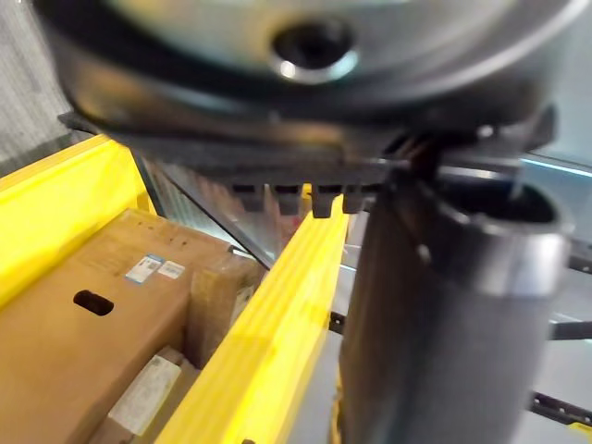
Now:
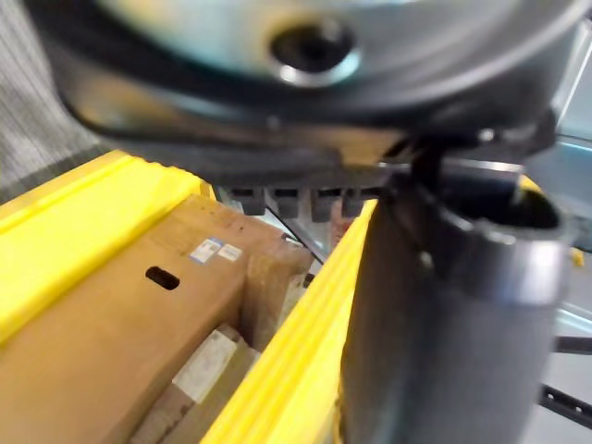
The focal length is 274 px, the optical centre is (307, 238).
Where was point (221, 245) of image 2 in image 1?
[161, 262]
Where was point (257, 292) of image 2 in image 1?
[202, 310]
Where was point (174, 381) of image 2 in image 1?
[110, 415]
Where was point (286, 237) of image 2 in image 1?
[233, 249]
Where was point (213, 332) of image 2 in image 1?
[153, 357]
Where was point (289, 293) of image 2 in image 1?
[237, 307]
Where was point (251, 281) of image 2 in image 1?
[195, 299]
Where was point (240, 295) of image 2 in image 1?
[183, 315]
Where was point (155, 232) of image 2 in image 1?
[85, 252]
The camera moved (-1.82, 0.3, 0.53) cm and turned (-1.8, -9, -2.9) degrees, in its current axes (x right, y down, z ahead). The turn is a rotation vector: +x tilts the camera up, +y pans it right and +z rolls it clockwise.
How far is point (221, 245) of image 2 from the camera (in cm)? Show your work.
In image 1: (161, 262)
Lens distortion: small
Without the rotation = (161, 262) rotated by (1.8, 9, 2.9) degrees = (212, 246)
Parallax in x = 212 - 221 = -9 px, too small to triangulate
Depth: about 55.9 cm
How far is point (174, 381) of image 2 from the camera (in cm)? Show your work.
In image 1: (110, 415)
Lens distortion: small
Without the rotation = (110, 415) rotated by (1.8, 9, 2.9) degrees = (165, 380)
Parallax in x = 165 - 174 = -9 px, too small to triangulate
Depth: about 41.5 cm
